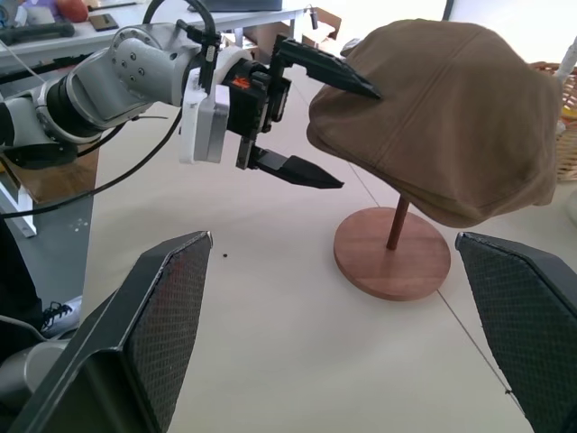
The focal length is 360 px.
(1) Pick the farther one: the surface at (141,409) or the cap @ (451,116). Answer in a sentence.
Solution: The cap @ (451,116) lies farther out.
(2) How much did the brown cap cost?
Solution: Can't tell from the photo.
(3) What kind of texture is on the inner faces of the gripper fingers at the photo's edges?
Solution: A fine, grid-like mesh texture.
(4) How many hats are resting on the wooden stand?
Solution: There is one hat on the stand.
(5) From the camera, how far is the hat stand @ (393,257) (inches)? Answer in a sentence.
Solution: The camera is 16.5 inches from the hat stand @ (393,257).
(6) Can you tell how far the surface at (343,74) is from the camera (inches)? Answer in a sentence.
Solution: It's about 10.7 inches away.
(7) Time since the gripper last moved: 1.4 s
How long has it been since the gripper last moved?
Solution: It has been 1.4 seconds since the gripper last moved.
